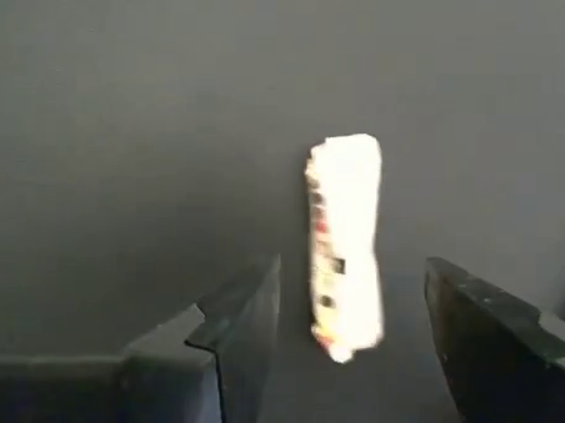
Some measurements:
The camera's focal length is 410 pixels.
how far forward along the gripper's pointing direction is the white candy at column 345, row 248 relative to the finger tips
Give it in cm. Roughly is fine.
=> The axial distance from the jaws to the white candy at column 345, row 248 is 4 centimeters.
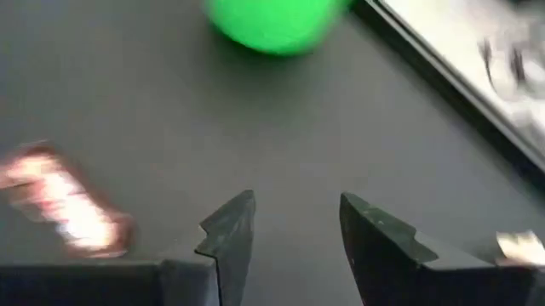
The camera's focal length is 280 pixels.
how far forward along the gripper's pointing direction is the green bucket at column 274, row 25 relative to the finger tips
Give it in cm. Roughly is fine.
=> The axial distance from the jaws to the green bucket at column 274, row 25 is 14 centimeters.
